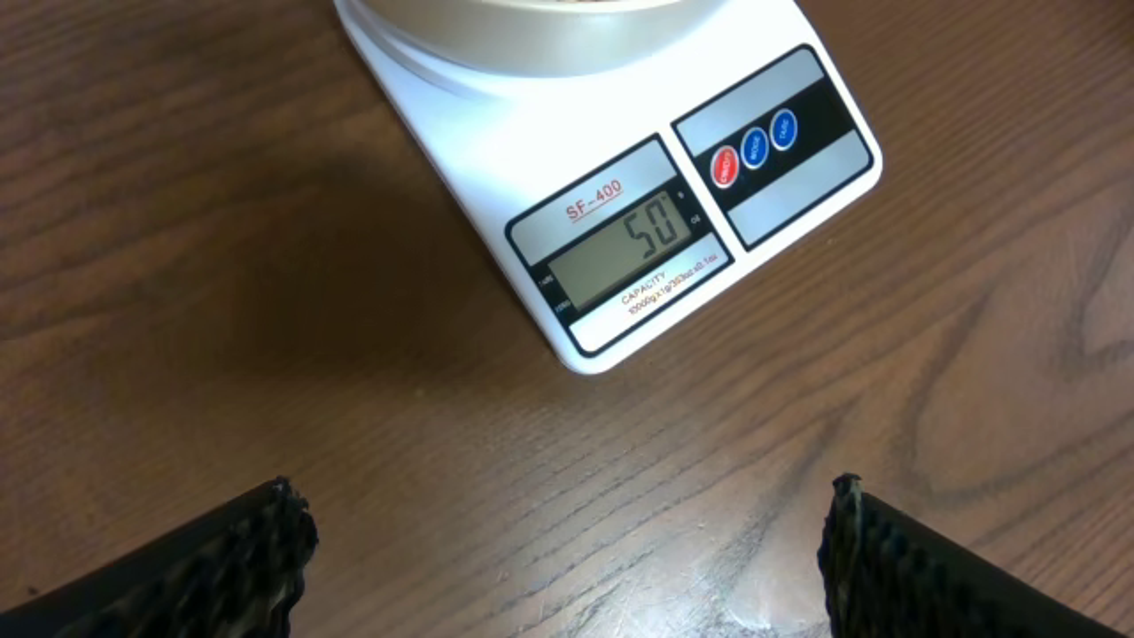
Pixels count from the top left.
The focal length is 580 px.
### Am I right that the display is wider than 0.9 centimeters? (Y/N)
Y

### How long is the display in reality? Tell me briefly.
Looks like 5.2 centimeters.

